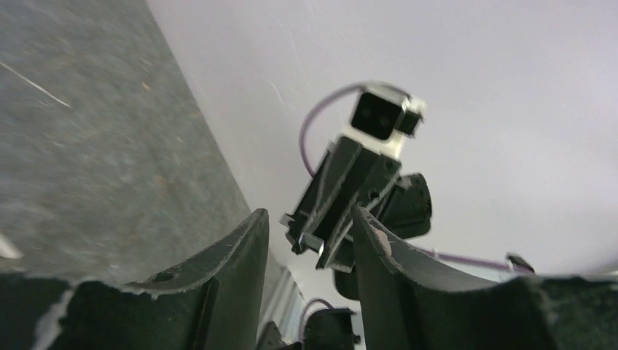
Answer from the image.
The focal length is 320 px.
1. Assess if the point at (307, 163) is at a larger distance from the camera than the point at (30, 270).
yep
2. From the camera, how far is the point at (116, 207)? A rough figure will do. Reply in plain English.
Maybe 13 inches.
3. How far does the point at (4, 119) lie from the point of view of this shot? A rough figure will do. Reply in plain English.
Its depth is about 11 inches.
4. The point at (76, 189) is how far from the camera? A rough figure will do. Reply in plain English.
12 inches.
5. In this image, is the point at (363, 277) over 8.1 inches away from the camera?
nope
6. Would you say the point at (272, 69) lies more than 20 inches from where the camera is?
yep
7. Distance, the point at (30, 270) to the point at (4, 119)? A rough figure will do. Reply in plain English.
The distance is about 5 inches.
